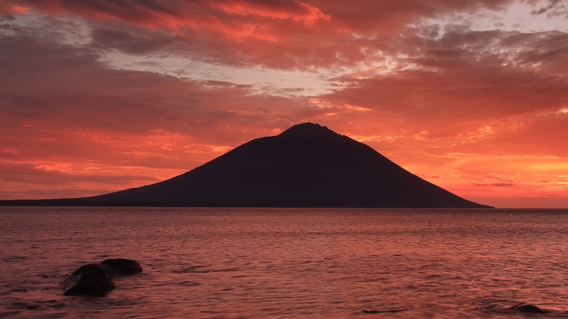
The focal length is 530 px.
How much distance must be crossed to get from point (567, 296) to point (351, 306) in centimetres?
1009

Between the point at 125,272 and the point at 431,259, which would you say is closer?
the point at 125,272

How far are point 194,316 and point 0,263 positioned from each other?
2200cm

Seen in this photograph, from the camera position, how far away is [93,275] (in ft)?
80.0

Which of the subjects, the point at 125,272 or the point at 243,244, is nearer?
the point at 125,272

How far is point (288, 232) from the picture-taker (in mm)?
79050

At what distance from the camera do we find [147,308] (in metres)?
20.1

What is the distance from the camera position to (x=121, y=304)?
21113mm

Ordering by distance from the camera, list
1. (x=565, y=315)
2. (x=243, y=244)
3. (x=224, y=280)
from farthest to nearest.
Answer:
(x=243, y=244) → (x=224, y=280) → (x=565, y=315)

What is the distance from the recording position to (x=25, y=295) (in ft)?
74.5

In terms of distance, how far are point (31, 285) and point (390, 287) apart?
17.0 metres

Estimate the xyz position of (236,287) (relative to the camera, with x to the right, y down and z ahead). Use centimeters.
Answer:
(-224, 606, 2532)

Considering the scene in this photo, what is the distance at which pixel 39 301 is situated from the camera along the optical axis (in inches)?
838

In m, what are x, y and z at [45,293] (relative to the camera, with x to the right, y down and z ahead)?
(-10.39, 5.83, 23.26)

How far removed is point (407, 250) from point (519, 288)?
74.2 feet

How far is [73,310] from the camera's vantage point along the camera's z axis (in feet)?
64.3

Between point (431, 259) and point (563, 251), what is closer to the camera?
point (431, 259)

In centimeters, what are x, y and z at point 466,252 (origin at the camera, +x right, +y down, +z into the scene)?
(1589, 808, 4649)

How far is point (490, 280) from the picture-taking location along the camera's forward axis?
28.0 meters

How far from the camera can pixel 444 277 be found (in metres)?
28.9

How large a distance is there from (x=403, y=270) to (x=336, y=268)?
13.2 feet

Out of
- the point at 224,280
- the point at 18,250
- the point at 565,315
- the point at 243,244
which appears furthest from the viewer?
the point at 243,244

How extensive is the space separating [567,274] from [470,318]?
631 inches
